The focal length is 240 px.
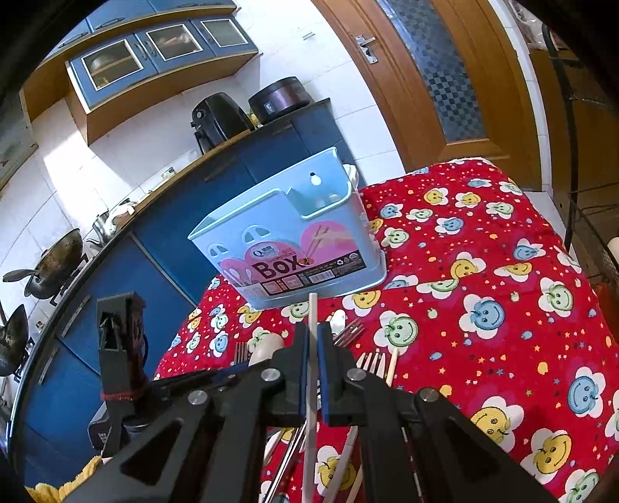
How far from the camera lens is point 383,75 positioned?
2.888ft

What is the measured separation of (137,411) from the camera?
4.10 inches

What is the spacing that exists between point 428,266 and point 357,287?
0.082m

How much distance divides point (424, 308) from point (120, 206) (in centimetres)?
75.6

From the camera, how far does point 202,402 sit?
0.211 ft

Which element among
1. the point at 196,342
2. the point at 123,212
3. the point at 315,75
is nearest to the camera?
the point at 196,342

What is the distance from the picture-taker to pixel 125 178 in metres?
0.832

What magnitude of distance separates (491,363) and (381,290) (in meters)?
0.123

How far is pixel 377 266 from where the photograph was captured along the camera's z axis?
0.245 meters

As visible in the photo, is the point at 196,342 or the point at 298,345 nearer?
the point at 298,345

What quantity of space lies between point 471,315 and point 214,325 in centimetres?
33.4

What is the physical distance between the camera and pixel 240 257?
252mm

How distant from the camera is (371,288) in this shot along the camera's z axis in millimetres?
254

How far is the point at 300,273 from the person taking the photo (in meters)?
0.254

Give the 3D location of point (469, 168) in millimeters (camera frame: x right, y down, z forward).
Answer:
(263, -166, 301)

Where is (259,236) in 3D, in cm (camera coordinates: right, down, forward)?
(-5.0, -3.1, 22.7)

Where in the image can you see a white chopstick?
(312, 310)
